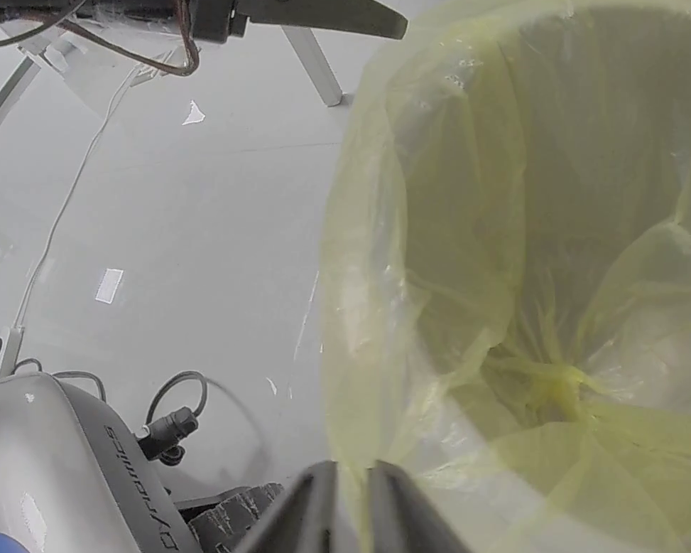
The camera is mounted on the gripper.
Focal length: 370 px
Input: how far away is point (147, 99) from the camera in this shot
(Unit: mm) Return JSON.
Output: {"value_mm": 810}
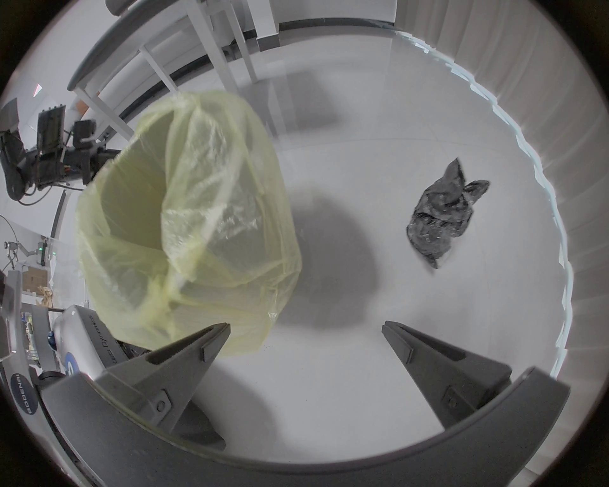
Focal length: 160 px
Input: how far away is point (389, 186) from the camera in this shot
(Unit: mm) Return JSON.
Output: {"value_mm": 318}
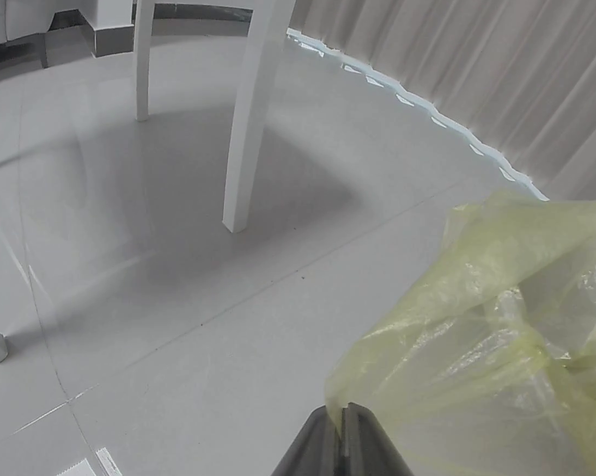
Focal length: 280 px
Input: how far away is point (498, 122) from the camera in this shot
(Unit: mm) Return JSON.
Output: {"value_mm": 1019}
